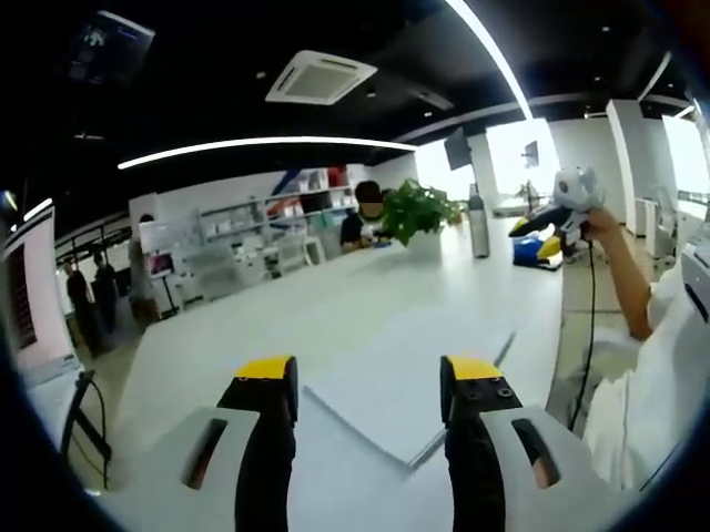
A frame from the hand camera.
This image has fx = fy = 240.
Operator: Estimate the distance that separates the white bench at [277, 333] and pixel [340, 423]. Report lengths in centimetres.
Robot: Around 36.1 centimetres, point to point.
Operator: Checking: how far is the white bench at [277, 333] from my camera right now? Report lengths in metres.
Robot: 0.549 metres, roughly.
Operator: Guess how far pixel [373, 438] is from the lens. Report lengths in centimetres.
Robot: 21.0 centimetres, roughly.
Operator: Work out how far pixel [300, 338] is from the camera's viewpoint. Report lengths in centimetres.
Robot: It's 50.2 centimetres away.
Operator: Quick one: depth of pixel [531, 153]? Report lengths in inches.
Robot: Around 92.5 inches.
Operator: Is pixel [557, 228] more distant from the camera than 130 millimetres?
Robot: yes
